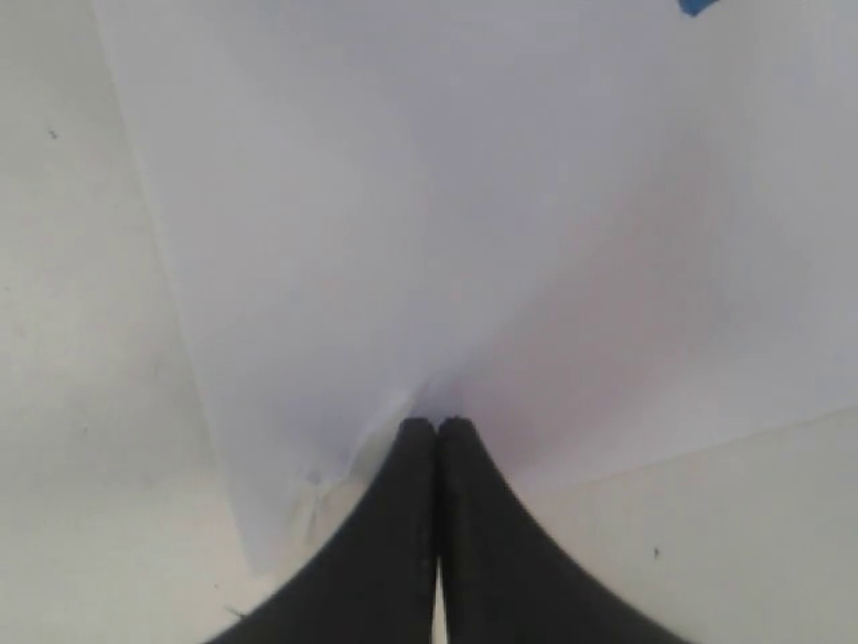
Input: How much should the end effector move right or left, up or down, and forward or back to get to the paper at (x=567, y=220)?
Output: 2.5cm right, 4.1cm up and 2.1cm forward in the gripper frame.
